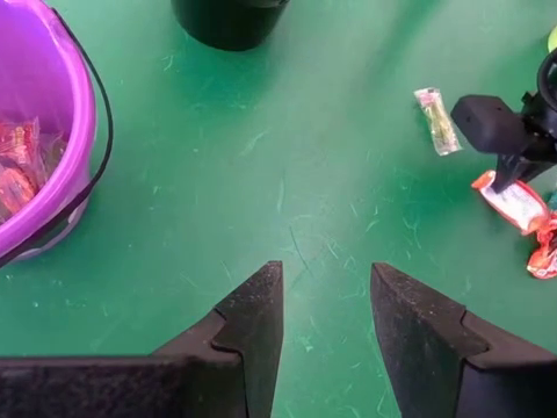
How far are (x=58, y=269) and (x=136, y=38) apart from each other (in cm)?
22.2

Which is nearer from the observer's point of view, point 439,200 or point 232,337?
point 232,337

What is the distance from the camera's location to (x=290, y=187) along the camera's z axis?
35.7cm

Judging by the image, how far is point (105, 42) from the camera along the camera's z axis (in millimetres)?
354

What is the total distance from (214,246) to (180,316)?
0.06m

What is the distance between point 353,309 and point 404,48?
0.31 m

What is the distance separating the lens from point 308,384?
31.4cm

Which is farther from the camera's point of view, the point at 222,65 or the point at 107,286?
the point at 222,65

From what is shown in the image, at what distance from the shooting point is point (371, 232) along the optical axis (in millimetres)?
364

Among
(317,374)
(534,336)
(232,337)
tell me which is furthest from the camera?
(534,336)

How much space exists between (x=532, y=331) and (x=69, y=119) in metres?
0.47

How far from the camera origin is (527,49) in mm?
485

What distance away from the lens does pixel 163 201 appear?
0.33 metres

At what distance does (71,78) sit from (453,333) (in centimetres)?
21.5

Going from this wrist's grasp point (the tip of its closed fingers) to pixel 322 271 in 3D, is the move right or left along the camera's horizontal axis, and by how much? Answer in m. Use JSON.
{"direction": "right", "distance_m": 0.025}

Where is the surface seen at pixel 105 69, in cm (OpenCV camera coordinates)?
(-15.7, -12.7, 34.7)

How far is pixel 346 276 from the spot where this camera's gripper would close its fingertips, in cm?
24.6

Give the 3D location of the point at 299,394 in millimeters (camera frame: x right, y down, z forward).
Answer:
(18, 155, 311)

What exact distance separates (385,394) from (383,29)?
1.282 ft

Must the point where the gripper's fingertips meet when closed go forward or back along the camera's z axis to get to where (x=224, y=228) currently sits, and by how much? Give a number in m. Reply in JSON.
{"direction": "forward", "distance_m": 0.225}

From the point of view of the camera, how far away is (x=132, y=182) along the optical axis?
1.070 ft

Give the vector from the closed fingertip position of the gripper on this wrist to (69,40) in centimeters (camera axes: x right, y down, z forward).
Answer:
(-12.6, -11.0, 9.5)

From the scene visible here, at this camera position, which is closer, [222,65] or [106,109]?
[106,109]

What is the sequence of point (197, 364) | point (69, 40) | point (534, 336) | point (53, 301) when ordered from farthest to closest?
point (534, 336) > point (53, 301) > point (69, 40) > point (197, 364)

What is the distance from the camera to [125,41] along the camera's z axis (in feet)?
1.18

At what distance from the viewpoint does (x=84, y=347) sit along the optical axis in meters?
0.29

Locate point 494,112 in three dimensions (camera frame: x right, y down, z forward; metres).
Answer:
(0.188, -0.084, 0.318)
